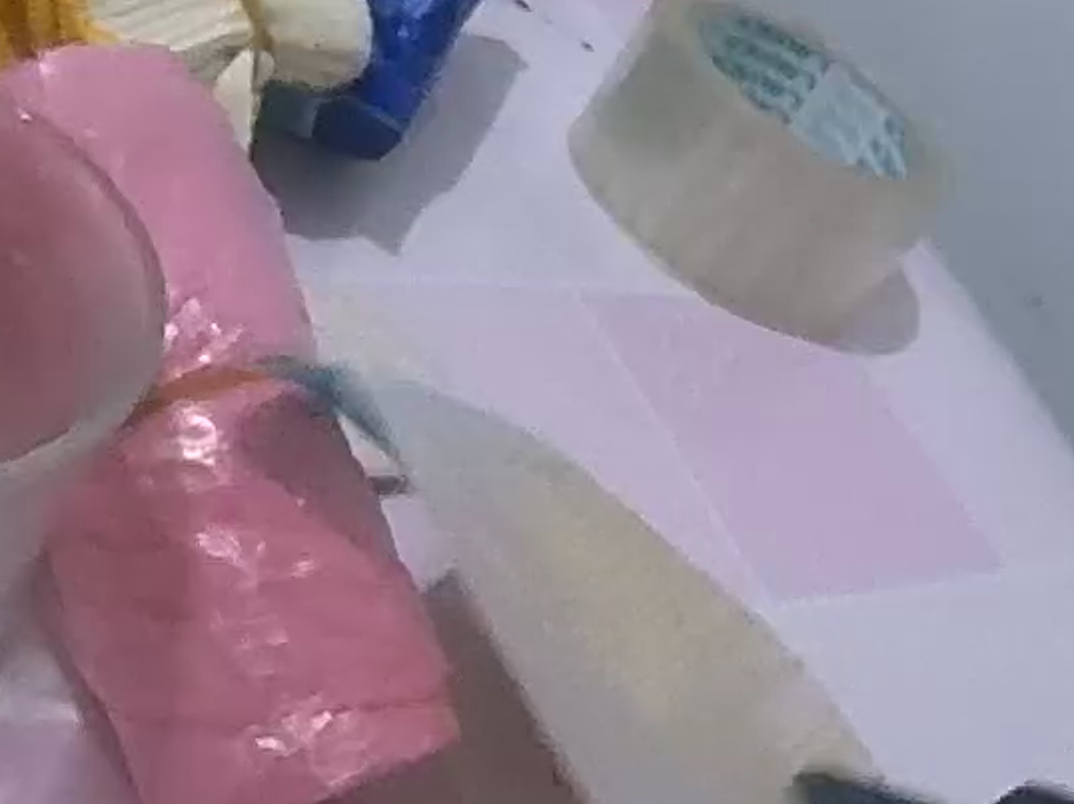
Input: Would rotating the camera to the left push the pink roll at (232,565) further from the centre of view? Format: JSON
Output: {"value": "no"}
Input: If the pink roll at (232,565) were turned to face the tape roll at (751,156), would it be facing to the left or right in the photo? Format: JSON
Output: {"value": "right"}
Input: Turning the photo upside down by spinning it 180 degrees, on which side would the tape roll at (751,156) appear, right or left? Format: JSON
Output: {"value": "left"}
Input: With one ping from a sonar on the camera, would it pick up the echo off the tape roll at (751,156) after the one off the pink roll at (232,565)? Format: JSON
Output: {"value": "yes"}
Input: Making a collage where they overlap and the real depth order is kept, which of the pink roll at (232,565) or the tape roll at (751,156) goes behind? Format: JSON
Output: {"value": "the tape roll"}
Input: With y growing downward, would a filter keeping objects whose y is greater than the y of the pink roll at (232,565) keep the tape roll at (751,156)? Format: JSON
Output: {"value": "no"}
